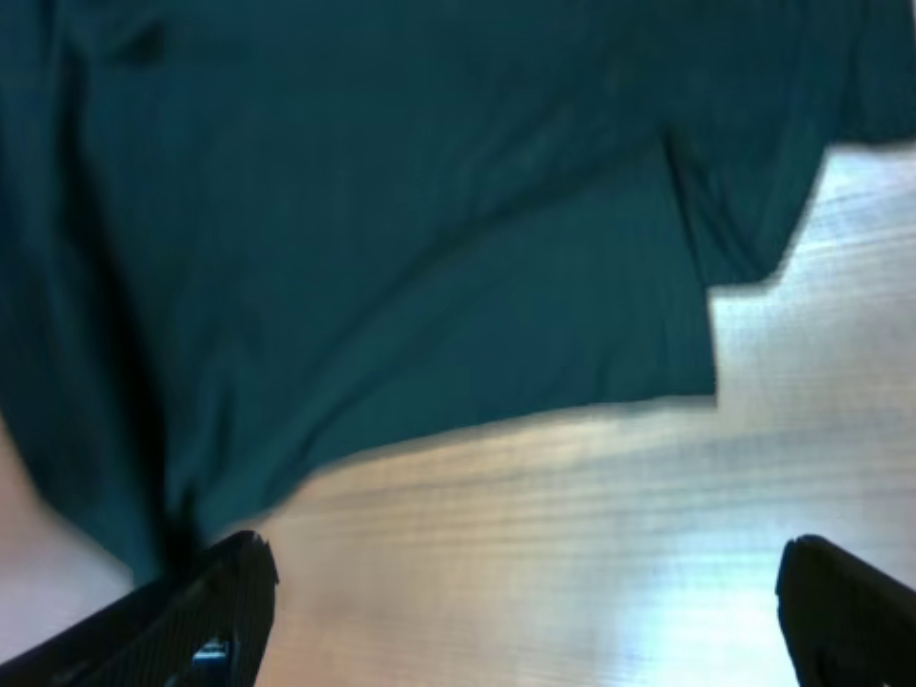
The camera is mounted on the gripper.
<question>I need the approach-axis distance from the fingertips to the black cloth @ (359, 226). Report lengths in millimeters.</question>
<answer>254 millimeters.</answer>
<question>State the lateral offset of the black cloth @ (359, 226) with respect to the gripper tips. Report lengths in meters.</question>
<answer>Left 0.090 meters.</answer>
